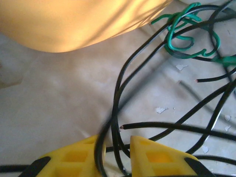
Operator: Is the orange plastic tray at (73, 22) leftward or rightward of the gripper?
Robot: Left.
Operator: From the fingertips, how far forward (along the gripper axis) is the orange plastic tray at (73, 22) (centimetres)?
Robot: 0.6cm.
